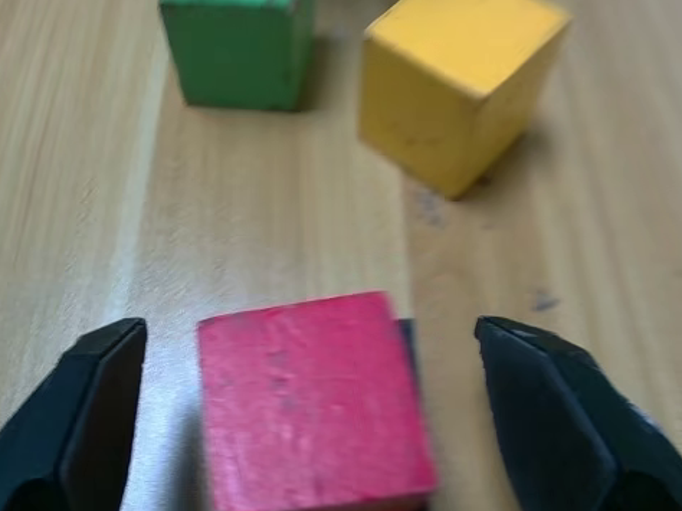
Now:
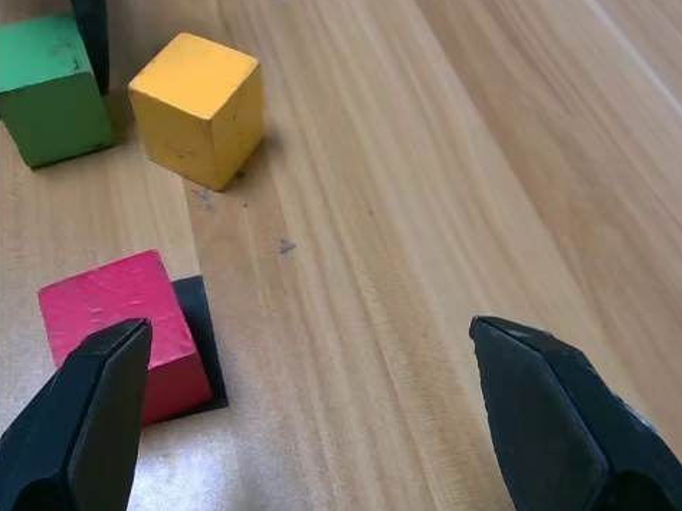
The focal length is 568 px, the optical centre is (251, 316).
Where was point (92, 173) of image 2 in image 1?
[280, 144]
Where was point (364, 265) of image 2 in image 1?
[666, 357]
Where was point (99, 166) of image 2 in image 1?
[291, 136]
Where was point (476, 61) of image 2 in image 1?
out of view
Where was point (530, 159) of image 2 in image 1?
out of view
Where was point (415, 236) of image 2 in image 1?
out of view
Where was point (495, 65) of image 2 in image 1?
out of view
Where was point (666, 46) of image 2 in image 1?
out of view
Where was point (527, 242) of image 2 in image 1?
out of view
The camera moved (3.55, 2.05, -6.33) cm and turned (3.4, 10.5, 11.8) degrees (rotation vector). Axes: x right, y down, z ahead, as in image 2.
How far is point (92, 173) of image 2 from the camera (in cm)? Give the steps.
In image 1: (280, 144)
Lens distortion: small
With the camera's turn undone = (280, 144) rotated by (-3.4, -10.5, -11.8) degrees = (144, 187)
Parallax in x = 144 - 92 = 52 px
Pixels from centre = 144 - 251 = -107 px
Depth = (focal length * move right - pixels from centre * move ahead) / parallax = (568 * 3.55 - (-107) * (-6.33)) / 52 = (2016.4 - 677.31) / 52 = 1339.09 / 52 = 25.8 cm
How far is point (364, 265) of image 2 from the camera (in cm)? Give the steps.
In image 1: (666, 357)
Lens distortion: too large to triangulate
Depth ~ 22.5 cm
